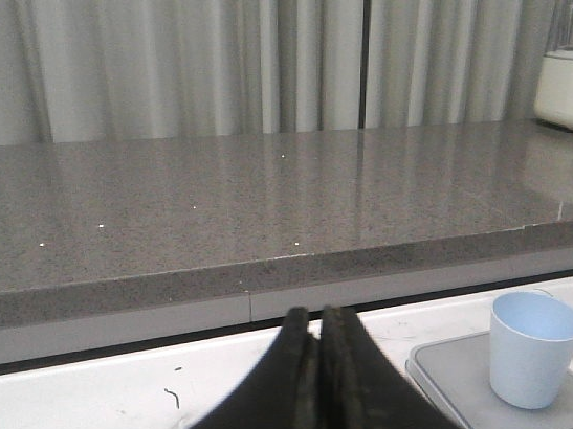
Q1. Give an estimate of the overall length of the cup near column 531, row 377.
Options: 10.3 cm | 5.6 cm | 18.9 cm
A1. 10.3 cm

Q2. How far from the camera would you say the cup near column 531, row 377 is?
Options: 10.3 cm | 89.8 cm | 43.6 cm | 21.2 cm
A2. 43.6 cm

